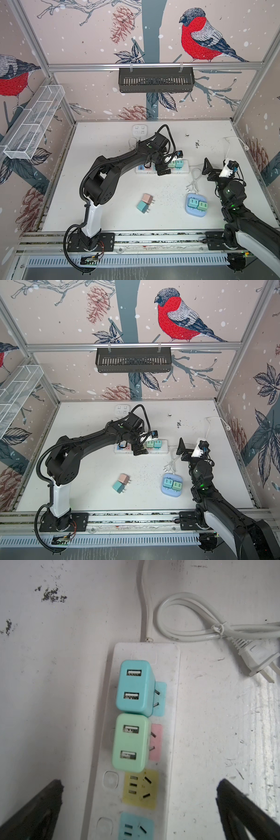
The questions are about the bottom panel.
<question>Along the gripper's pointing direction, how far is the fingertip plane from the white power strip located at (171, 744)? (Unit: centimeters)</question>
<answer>6.0</answer>
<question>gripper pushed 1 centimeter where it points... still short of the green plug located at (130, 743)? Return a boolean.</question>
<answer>True</answer>
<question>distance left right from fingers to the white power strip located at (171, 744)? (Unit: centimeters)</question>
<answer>3.5 to the right</answer>
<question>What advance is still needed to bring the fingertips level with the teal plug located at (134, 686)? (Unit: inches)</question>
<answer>2.2</answer>
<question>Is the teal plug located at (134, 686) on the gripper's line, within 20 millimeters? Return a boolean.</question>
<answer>False</answer>
